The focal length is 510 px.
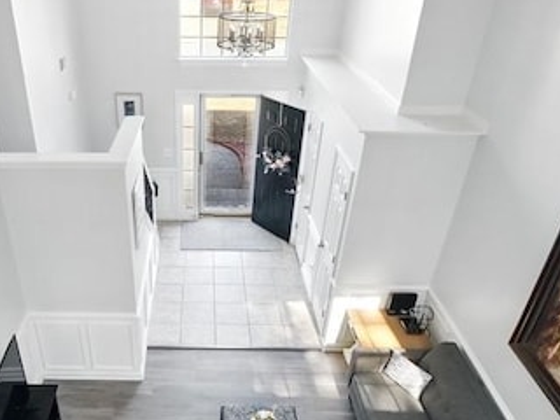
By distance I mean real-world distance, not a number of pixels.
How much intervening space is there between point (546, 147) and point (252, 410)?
3.04 m

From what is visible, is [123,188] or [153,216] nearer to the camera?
[123,188]

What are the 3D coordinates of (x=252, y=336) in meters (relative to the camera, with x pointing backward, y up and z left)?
(-5.91, -1.51, 0.34)

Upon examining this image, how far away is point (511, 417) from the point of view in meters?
4.06

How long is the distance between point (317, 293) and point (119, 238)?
2800 millimetres

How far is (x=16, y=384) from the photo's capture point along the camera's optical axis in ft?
11.8

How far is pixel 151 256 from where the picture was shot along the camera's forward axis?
6.25 metres

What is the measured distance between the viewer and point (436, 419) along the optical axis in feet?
14.5

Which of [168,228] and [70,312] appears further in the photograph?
[168,228]

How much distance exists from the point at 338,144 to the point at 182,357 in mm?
2884

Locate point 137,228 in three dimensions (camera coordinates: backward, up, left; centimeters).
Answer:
(-497, -19, 146)

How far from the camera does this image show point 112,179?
161 inches

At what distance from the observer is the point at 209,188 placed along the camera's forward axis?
9.33 metres

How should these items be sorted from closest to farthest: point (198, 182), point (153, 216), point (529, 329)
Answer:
point (529, 329)
point (153, 216)
point (198, 182)

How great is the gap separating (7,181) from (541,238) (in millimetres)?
4114

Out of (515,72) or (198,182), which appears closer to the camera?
(515,72)

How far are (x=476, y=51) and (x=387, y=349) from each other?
2828 mm

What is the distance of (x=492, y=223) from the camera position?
15.1ft

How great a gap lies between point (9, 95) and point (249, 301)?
373 cm

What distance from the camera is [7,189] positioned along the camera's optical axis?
3.99m

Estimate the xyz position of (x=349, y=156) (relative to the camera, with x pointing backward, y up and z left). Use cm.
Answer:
(-532, 51, -64)

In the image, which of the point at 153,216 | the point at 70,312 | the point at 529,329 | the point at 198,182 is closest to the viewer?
the point at 529,329

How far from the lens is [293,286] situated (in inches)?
276
